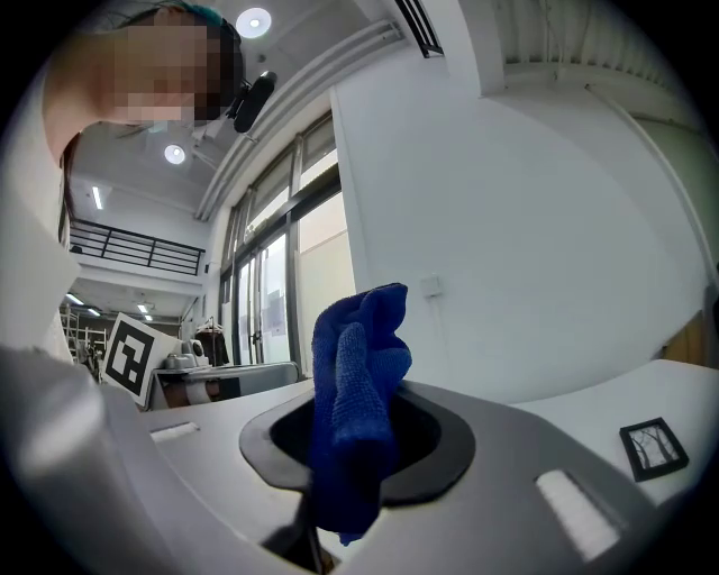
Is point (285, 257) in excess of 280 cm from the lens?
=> No
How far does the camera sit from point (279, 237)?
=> 201.6 cm
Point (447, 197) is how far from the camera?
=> 70.5 cm
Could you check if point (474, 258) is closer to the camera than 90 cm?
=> Yes
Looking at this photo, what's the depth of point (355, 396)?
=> 6.4 cm
